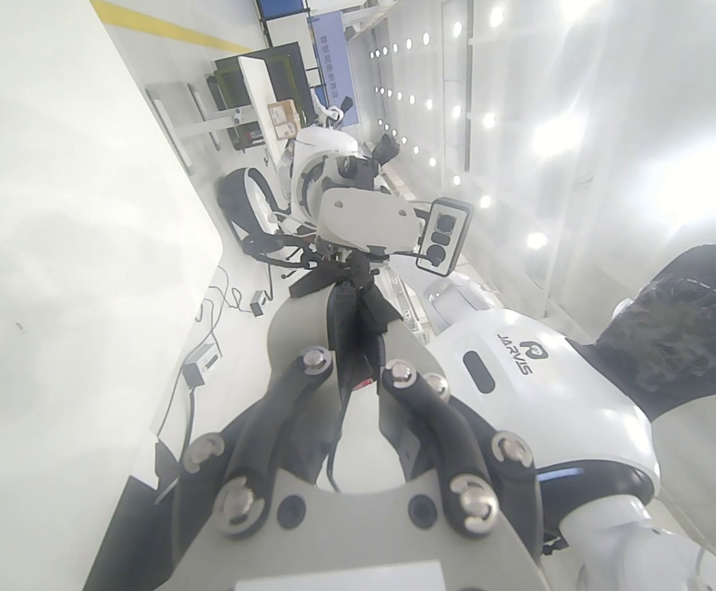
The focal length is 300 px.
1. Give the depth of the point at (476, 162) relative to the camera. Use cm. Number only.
586.5
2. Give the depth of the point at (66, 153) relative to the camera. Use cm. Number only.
42.6
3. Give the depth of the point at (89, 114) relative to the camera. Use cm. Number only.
47.9
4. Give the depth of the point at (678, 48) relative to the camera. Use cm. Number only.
291.1
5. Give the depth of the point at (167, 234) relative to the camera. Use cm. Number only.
59.9
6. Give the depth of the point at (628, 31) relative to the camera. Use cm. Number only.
323.2
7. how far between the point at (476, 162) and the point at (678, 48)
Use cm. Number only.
307.3
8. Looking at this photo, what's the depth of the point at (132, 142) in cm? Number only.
56.2
